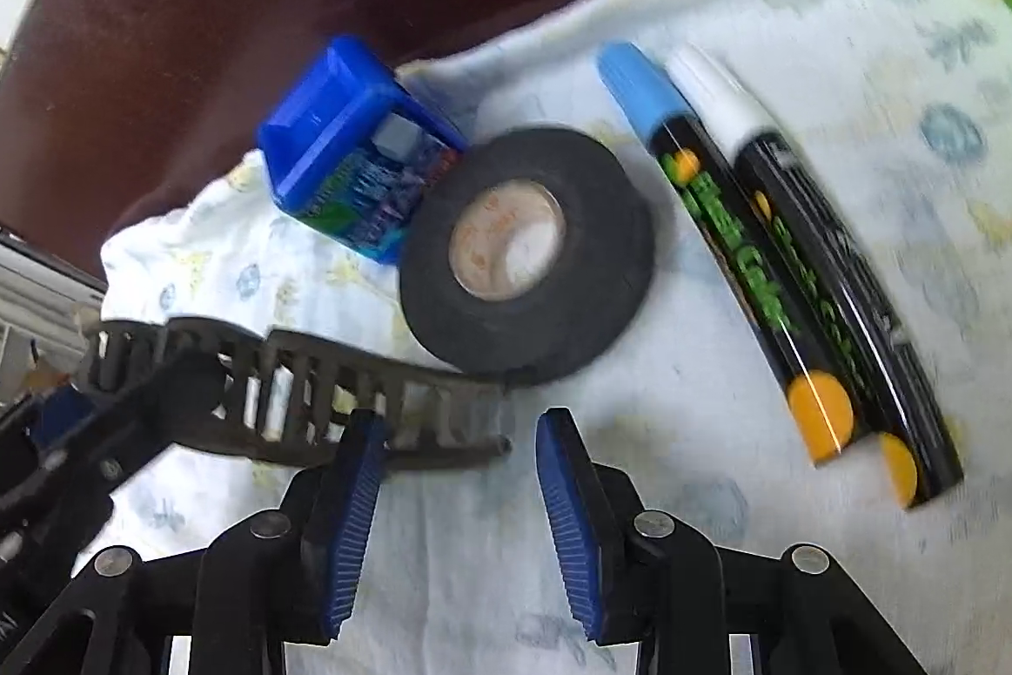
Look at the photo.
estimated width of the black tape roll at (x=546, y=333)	2.8 in.
